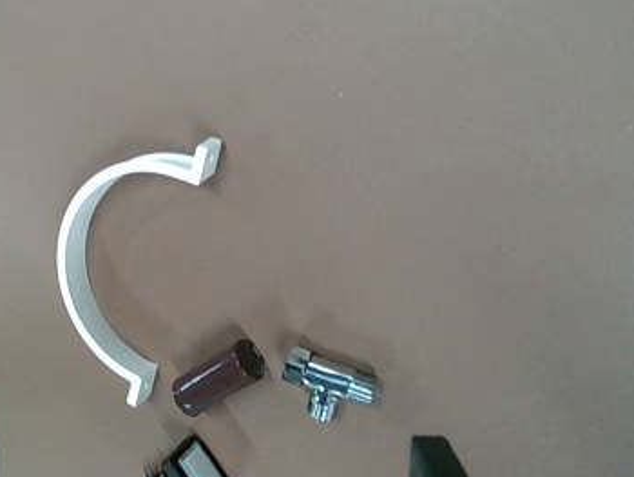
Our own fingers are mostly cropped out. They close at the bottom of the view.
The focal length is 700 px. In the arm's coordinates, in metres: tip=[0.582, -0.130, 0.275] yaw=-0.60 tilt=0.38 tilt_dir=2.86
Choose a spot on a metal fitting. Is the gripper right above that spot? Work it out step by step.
Metal fitting: pixel (336, 381)
Where the gripper would land: (395, 220)
Offset right in the image ≈ -0.032 m
Offset up in the image ≈ -0.102 m
Image right, in the arm's axes = (cos(yaw), sin(yaw)) = (cos(-0.60), sin(-0.60)) = (0.825, -0.565)
Image up, in the arm's axes = (-sin(yaw), cos(yaw)) = (0.565, 0.825)
Move = offset right × image right + offset up × image up = -0.032 × (0.825, -0.565) + (-0.102) × (0.565, 0.825) = (-0.084, -0.066) m
Goal = tip + move = (0.582, -0.130) + (-0.084, -0.066) = (0.498, -0.196) m
Distance to move = √((-0.084)² + (-0.066)²) = 0.107 m
Lined up (within 0.02 m)? 0.107 ≥ 0.02, so no
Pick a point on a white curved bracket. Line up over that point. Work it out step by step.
White curved bracket: pixel (194, 169)
Where the gripper would land: (395, 220)
Offset right in the image ≈ -0.120 m
Offset up in the image ≈ 0.030 m
Image right, in the arm's axes = (cos(yaw), sin(yaw)) = (cos(-0.60), sin(-0.60)) = (0.825, -0.565)
Image up, in the arm's axes = (-sin(yaw), cos(yaw)) = (0.565, 0.825)
Move = offset right × image right + offset up × image up = -0.120 × (0.825, -0.565) + 0.030 × (0.565, 0.825) = (-0.082, 0.093) m
Goal = tip + move = (0.582, -0.130) + (-0.082, 0.093) = (0.500, -0.037) m
Distance to move = √((-0.082)² + 0.093²) = 0.124 m
Lined up before the move (within 0.02 m)? 0.124 ≥ 0.02, so no
